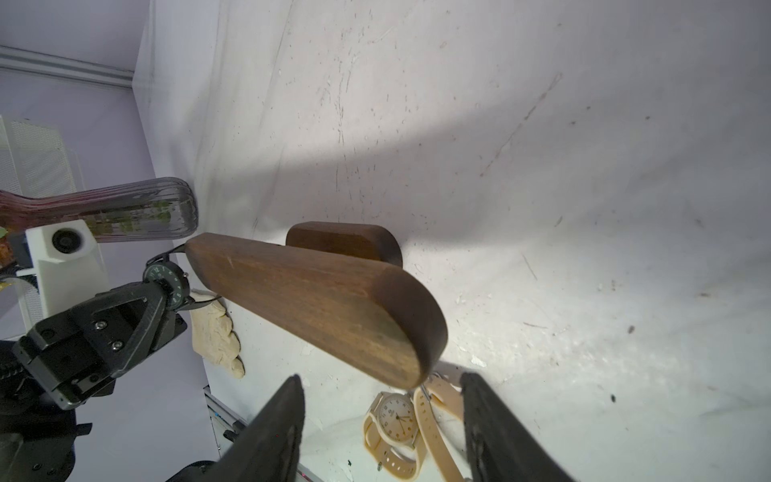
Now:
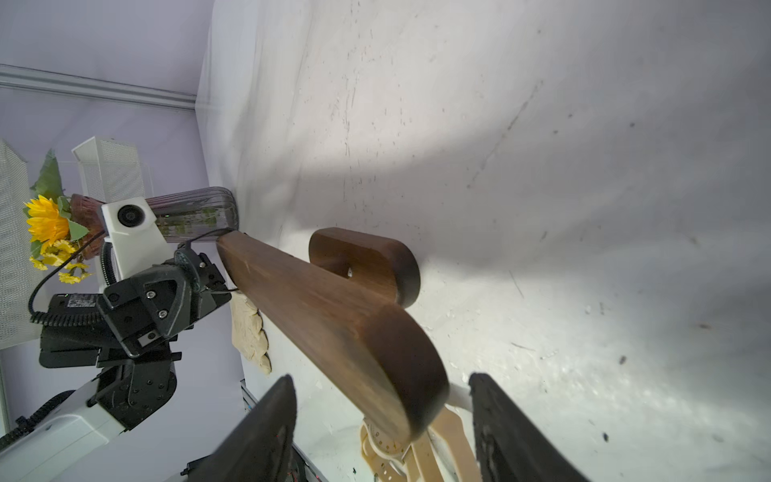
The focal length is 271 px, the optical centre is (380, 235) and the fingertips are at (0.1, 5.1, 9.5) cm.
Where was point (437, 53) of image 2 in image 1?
[448, 39]
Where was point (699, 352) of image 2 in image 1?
[702, 317]
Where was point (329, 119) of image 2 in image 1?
[317, 103]
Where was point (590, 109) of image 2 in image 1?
[607, 103]
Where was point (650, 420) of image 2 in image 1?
[654, 379]
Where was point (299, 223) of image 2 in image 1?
[279, 216]
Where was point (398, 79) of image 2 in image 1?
[403, 64]
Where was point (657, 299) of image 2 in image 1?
[664, 273]
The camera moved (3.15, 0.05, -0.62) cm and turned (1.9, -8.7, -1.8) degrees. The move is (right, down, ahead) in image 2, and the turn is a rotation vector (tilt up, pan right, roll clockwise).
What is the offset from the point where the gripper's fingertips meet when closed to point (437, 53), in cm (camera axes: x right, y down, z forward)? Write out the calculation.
Same point in image 1: (448, 39)
Lens distortion: small
Corrected for the turn = (448, 39) rotated by (-1.9, 8.7, 1.8) degrees = (498, 45)
Disparity in x = 498 - 437 = 61 px
Pixels from centre = 498 - 380 = 118 px
Depth = (focal length * move right - pixels from centre * move ahead) / disparity = (271 * 3.15 - 118 * (-0.62)) / 61 = (853.65 - (-73.16)) / 61 = 926.81 / 61 = 15.2 cm
Right of the camera ≈ 3.2 cm
Down from the camera ≈ -9.5 cm
From the fingertips = (right, down, depth) - fingertips = (3.2, -9.5, 15.2) - (0.1, 5.1, 9.5) = (3.1, -14.6, 5.7) cm
Between the fingers? no
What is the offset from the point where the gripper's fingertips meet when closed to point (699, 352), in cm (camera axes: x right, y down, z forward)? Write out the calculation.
Same point in image 1: (702, 317)
Lens distortion: small
Corrected for the turn = (702, 317) rotated by (-1.9, 8.7, 1.8) degrees = (826, 361)
Disparity in x = 826 - 699 = 127 px
Pixels from centre = 826 - 380 = 446 px
Depth = (focal length * move right - pixels from centre * move ahead) / disparity = (271 * 3.15 - 446 * (-0.62)) / 127 = (853.65 - (-276.52)) / 127 = 1130.17 / 127 = 8.9 cm
Right of the camera ≈ 10.5 cm
Down from the camera ≈ 3.6 cm
From the fingertips = (right, down, depth) - fingertips = (10.5, 3.6, 8.9) - (0.1, 5.1, 9.5) = (10.4, -1.5, -0.6) cm
Between the fingers? no
